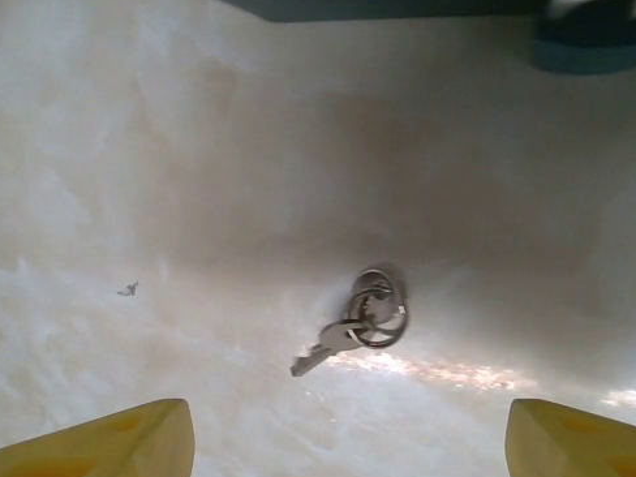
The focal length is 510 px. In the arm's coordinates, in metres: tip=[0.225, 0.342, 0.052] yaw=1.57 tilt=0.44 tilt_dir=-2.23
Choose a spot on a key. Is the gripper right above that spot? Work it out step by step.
Key: at (336, 339)
Going straight down, the gripper lands at: (406, 337)
Error right in the picture ≈ -0.019 m
Error up in the picture ≈ -0.003 m
Picture right, in the arm's axes = (cos(yaw), sin(yaw)) = (cos(1.57), sin(1.57)) = (0.001, 1.000)
Picture up, in the arm's axes = (-sin(yaw), cos(yaw)) = (-1.000, 0.001)
Move = error right × picture right + error up × picture up = -0.019 × (0.001, 1.000) + (-0.003) × (-1.000, 0.001) = (0.003, -0.019) m
New position = tip + move = (0.225, 0.342) + (0.003, -0.019) = (0.228, 0.323) m
Distance to move = √(0.003² + (-0.019)²) = 0.019 m
Lined up (within 0.02 m)? 0.019 < 0.02, so yes
